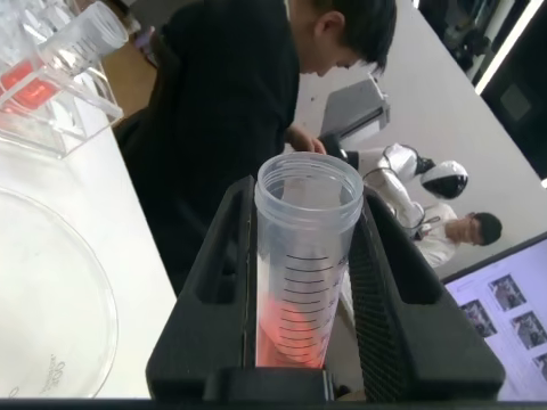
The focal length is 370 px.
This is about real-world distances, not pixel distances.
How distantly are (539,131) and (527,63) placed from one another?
2.313ft

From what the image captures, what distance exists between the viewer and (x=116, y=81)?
2308 millimetres

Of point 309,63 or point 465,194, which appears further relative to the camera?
point 465,194

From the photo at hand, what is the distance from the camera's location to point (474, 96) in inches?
105.96

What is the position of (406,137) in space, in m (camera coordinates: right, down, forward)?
(0.990, -0.504, 2.764)

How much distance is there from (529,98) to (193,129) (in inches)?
171.27

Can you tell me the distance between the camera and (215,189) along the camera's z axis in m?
0.64

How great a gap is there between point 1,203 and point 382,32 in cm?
77.7

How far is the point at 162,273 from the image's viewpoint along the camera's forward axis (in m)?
0.38

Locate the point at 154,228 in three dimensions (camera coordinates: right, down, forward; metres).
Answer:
(-0.226, 0.045, 0.702)

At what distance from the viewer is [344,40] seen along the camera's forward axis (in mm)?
756

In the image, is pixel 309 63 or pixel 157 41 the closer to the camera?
pixel 157 41

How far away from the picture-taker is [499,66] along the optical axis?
3.92 metres

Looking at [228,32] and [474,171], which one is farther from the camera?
[474,171]

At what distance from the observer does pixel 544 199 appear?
253.7cm

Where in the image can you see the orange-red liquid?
(292, 325)

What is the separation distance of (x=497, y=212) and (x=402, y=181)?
49.27 inches

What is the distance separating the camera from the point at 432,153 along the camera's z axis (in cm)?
272.4
